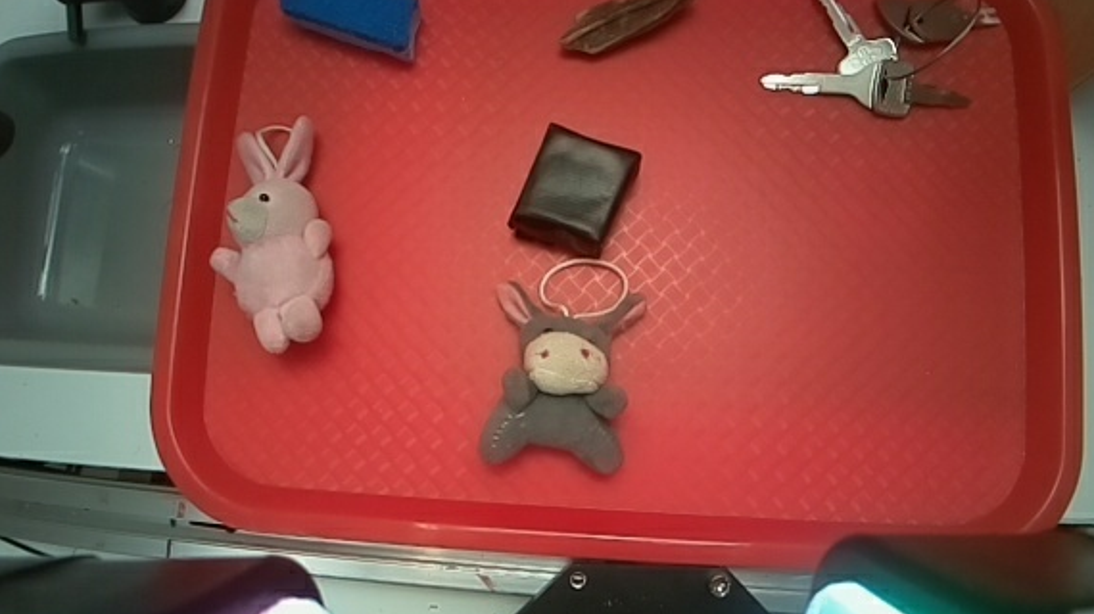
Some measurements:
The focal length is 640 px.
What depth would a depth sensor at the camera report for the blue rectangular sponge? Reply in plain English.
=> The distance from the camera to the blue rectangular sponge is 29.5 centimetres.
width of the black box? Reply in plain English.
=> Measured across, the black box comes to 4.1 centimetres.
